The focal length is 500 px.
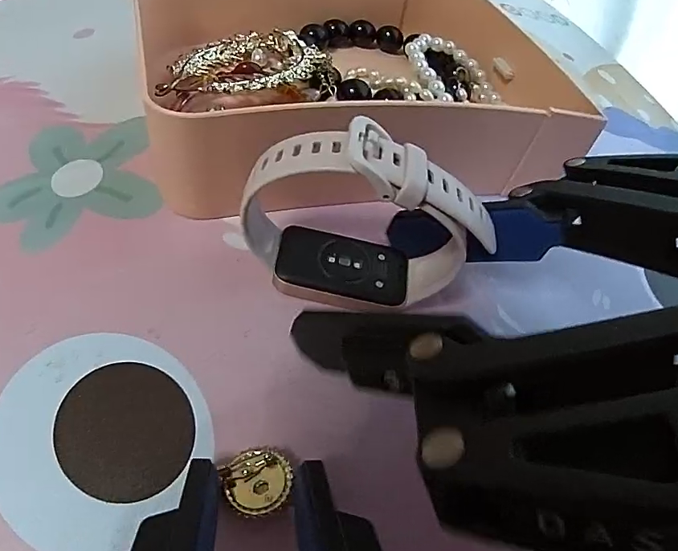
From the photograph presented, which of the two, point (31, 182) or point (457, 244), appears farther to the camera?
point (31, 182)

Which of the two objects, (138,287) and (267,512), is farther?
(138,287)

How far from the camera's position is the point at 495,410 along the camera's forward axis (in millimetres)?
80

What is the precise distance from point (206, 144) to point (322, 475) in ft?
0.32

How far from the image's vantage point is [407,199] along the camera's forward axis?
0.393 feet

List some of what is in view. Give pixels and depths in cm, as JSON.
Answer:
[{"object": "pink tray", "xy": [235, 170], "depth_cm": 15.4}, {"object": "small round gold brooch", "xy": [257, 493], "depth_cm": 11.8}, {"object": "pale pink smartwatch", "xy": [356, 226], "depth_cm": 18.0}]

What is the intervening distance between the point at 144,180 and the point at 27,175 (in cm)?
5.1

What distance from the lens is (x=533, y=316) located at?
0.570 ft

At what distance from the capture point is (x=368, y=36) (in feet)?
0.82

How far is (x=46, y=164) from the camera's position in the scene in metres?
0.17

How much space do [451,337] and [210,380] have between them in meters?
0.07

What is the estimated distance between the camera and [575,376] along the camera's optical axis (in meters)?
0.08

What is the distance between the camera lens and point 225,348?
14.3 cm

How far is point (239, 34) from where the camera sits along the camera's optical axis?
0.24 meters

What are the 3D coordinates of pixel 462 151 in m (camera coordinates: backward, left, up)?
(-0.177, -0.047, 0.047)

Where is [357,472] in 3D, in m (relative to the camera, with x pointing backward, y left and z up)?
(-0.129, -0.006, -0.054)

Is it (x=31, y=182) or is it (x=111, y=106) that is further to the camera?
(x=111, y=106)

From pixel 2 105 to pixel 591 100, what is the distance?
0.882 ft
